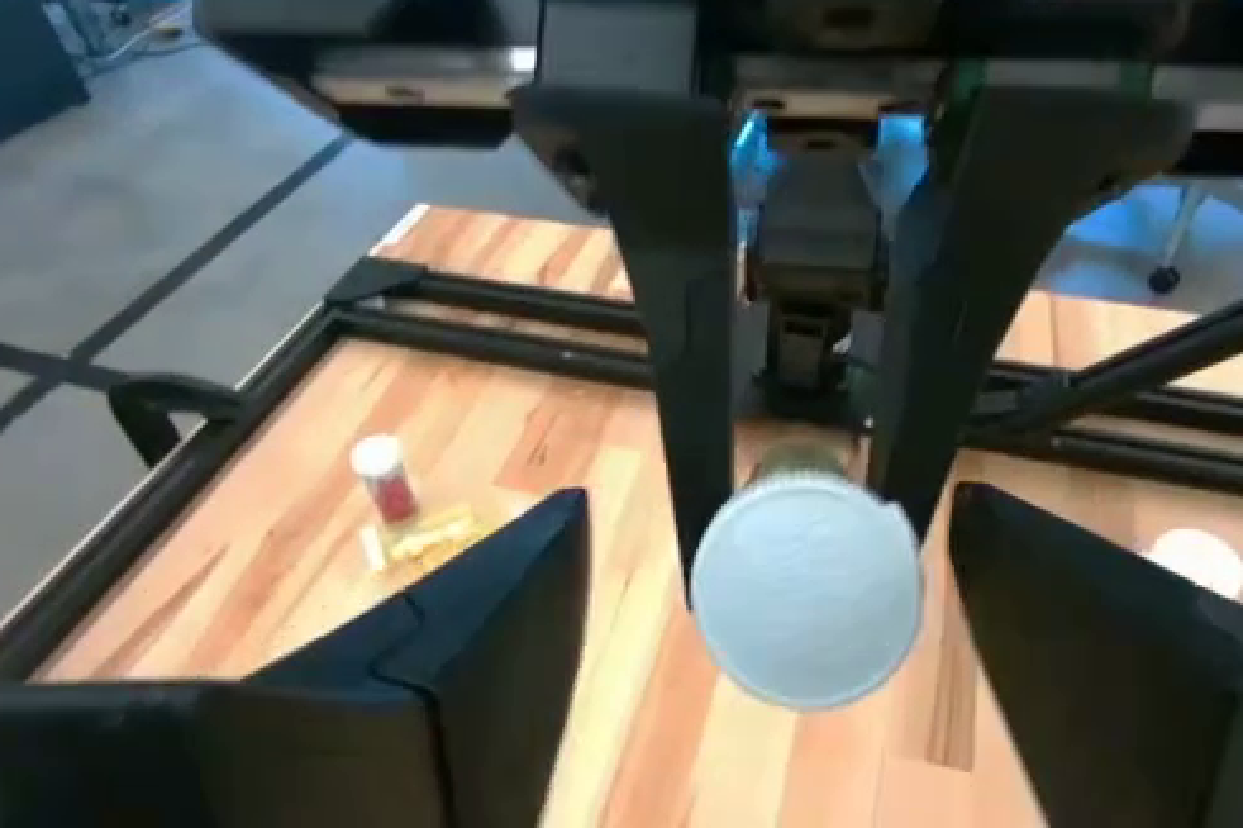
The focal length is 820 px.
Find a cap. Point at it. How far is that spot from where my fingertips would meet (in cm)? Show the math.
Where the fingertips would meet: at (770, 523), depth ≈ 11.0 cm
Cap: at (806, 563), depth ≈ 9.3 cm
Forward = object depth - fingertip depth = 9.3 - 11.0 = -1.7 cm
Right of the fingertips ≈ 0.2 cm
Down from the fingertips ≈ 0.2 cm
Total distance = √(forward² + right² + down²) = √((-1.7)² + 0.2² + 0.2²) = 1.7 cm
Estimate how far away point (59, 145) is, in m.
2.72
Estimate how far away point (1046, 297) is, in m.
0.67
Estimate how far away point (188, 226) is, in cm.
234.1
